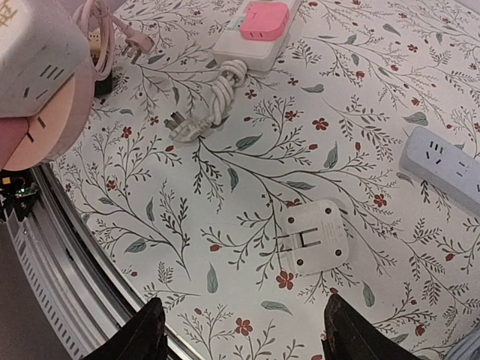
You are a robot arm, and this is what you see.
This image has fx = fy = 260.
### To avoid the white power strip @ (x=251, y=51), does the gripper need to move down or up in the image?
Down

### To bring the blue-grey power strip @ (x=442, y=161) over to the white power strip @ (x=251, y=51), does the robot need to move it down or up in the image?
Up

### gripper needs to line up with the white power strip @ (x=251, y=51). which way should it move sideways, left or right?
Right

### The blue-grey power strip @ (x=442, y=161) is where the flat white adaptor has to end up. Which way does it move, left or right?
Right

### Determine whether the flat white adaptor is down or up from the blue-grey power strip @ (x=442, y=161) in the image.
Down

